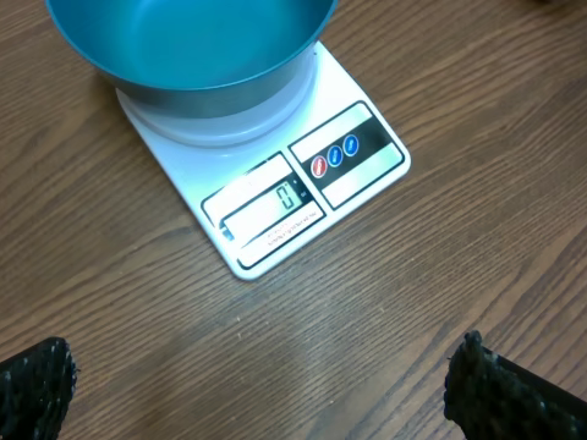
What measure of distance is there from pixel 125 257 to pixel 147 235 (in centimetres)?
2.1

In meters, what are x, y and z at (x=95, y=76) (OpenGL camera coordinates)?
(-0.157, 0.114, -0.306)

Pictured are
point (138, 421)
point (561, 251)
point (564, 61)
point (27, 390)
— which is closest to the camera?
point (27, 390)

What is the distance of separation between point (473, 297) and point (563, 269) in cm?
7.0

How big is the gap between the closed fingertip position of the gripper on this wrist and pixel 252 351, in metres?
0.17

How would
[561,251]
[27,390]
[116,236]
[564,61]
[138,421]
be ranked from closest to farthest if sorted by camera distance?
[27,390] → [138,421] → [116,236] → [561,251] → [564,61]

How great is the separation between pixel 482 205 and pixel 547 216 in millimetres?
48

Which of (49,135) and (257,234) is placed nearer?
(257,234)

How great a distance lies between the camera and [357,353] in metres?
0.27

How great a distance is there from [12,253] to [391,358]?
0.27m

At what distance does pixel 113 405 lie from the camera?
0.798 ft

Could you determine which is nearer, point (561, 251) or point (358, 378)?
point (358, 378)

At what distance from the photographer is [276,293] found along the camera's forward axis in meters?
0.27

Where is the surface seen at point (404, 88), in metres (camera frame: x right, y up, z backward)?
(0.088, 0.105, -0.323)

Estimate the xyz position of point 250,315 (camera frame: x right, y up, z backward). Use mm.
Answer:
(-30, -64, -266)

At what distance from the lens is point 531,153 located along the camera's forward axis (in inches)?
12.45

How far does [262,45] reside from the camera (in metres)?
0.28

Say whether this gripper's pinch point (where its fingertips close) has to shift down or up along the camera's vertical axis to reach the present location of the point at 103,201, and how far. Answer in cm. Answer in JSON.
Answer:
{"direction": "up", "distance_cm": 4.8}

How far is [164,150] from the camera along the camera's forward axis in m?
0.27

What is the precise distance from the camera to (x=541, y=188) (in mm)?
308

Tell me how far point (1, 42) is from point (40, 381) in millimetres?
345

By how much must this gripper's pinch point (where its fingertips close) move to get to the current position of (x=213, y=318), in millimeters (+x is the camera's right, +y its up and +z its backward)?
(-47, -32, -168)

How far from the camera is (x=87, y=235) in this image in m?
0.27

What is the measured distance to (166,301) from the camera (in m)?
0.26

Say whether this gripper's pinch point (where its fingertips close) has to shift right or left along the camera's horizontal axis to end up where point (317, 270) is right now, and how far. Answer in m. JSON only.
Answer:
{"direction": "right", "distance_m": 0.023}

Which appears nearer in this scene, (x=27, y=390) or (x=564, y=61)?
(x=27, y=390)
